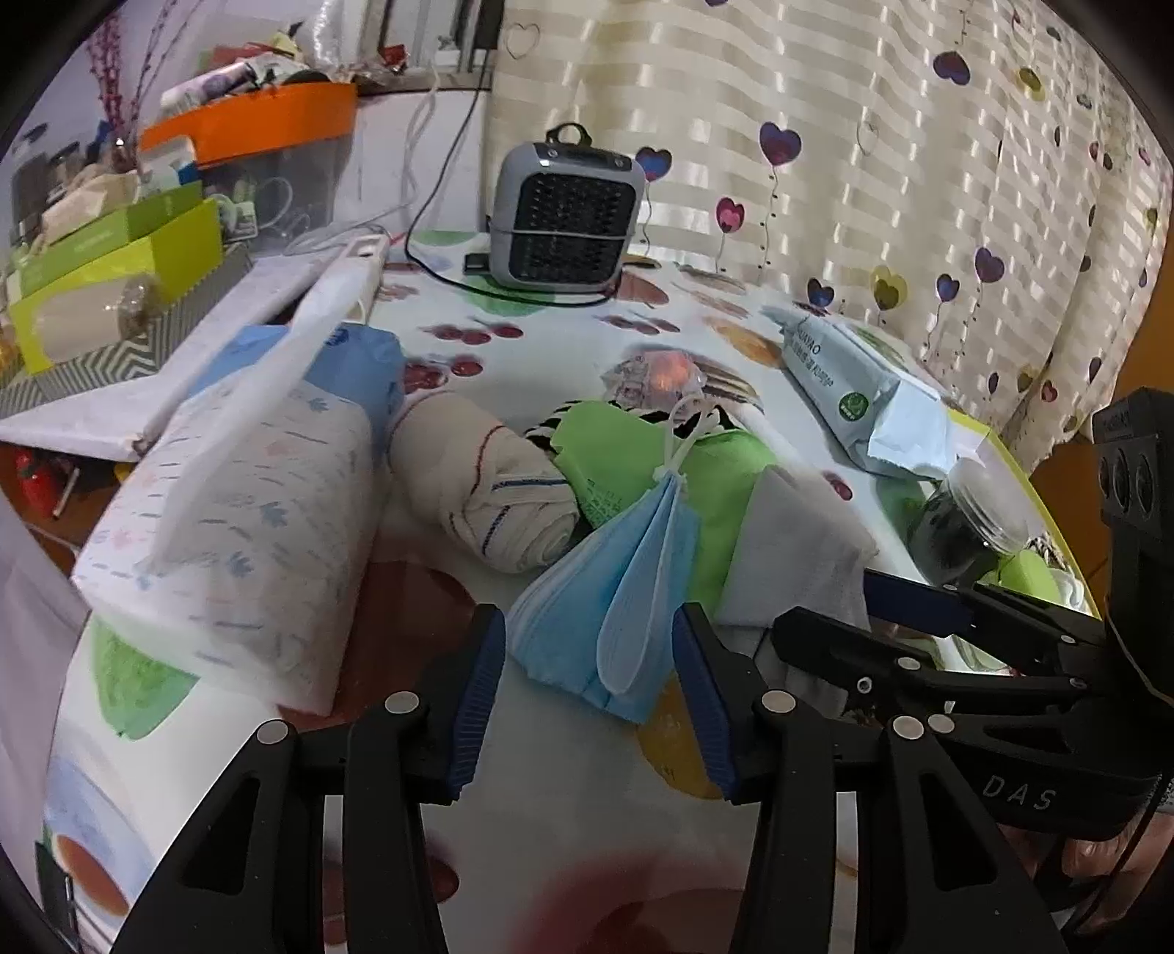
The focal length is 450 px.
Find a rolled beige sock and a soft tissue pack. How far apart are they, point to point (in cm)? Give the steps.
Rolled beige sock: at (492, 492), depth ≈ 14.6 cm
Soft tissue pack: at (235, 514), depth ≈ 8.9 cm
Difference across the image ≈ 5.8 cm
Depth difference = 14.6 - 8.9 = 5.7 cm
Distance = sqrt(difference across the image^2 + depth difference^2) = sqrt(5.8^2 + 5.7^2) = 8.1 cm
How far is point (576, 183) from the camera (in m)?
0.281
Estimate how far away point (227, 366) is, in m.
0.128
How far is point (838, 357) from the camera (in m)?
0.288
